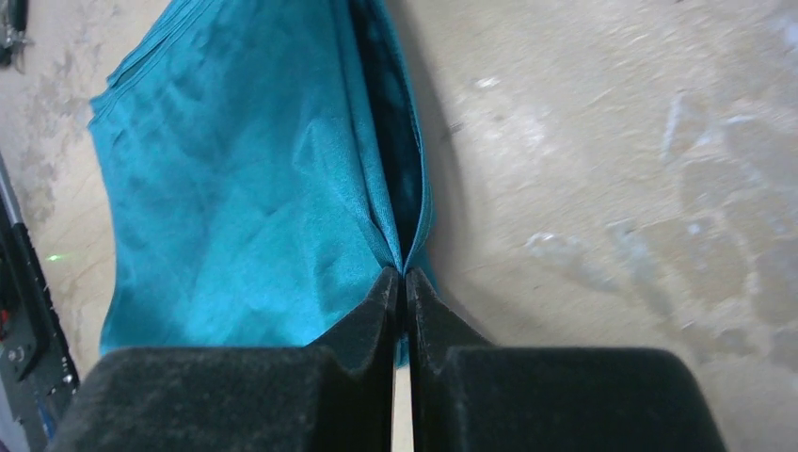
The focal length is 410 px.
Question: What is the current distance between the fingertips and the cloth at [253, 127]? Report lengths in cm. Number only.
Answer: 12.7

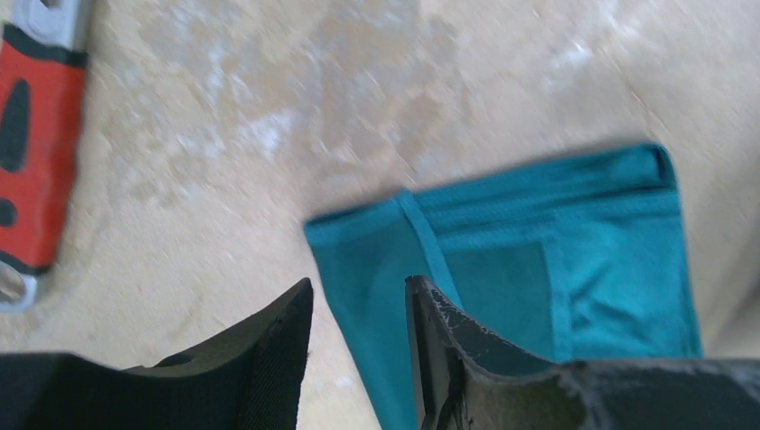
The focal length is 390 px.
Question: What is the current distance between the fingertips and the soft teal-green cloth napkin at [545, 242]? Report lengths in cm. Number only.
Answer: 9.2

